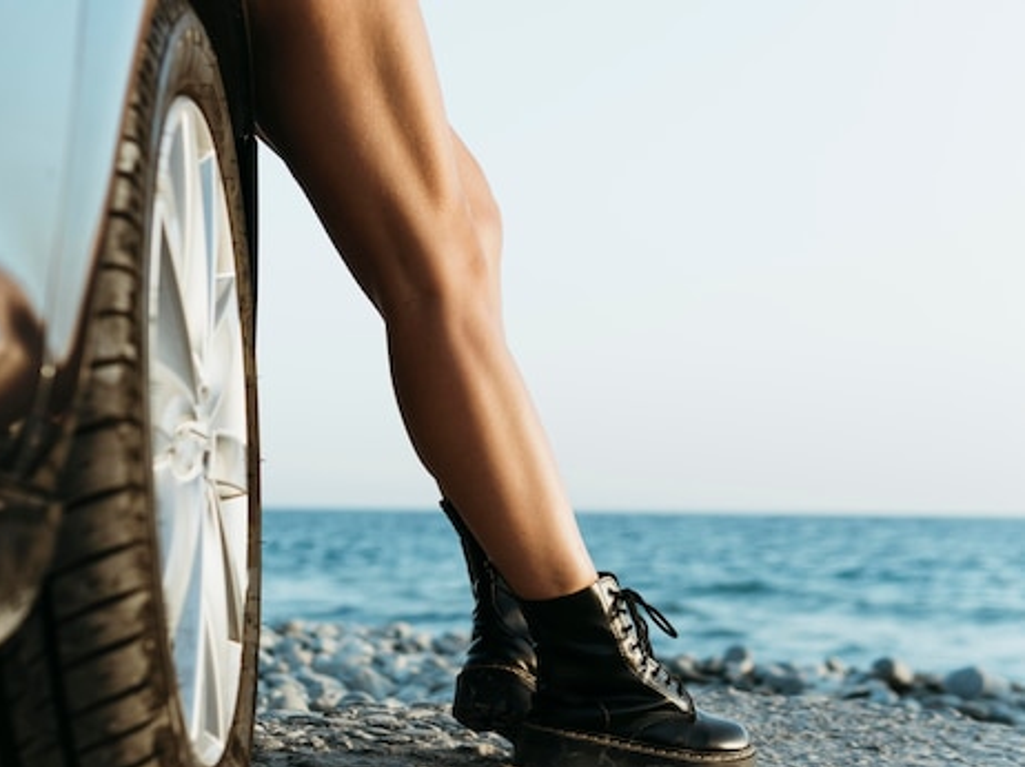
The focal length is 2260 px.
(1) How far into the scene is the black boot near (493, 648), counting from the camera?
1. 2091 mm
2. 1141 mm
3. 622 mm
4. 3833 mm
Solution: 1
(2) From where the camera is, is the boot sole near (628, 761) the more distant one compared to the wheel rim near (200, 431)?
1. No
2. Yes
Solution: 2
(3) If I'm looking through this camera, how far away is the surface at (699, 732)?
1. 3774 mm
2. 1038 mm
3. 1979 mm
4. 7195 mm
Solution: 3
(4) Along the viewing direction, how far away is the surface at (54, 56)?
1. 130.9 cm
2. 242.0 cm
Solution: 1
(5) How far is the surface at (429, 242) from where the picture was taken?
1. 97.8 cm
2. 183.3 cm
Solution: 2
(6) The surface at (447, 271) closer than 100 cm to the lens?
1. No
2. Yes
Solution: 1
